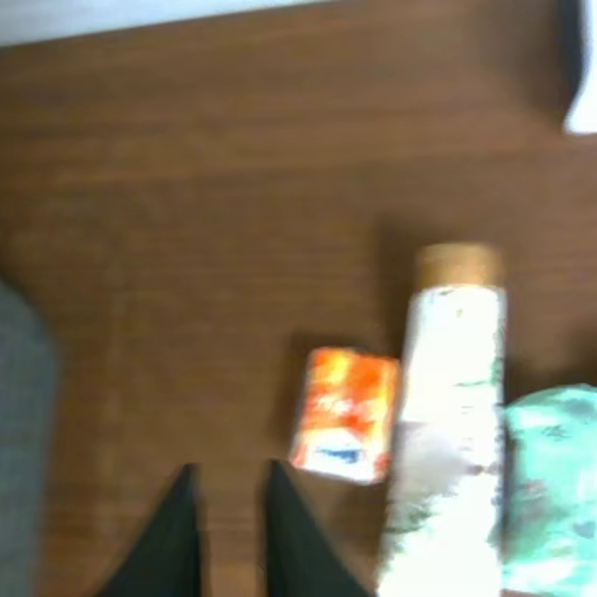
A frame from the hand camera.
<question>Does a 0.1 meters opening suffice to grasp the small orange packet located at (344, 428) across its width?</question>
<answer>Yes</answer>
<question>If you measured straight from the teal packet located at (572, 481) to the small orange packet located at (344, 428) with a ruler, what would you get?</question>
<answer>0.122 meters</answer>
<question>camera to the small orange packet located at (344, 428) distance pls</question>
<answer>0.331 meters</answer>
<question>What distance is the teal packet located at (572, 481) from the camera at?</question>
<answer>0.277 meters</answer>
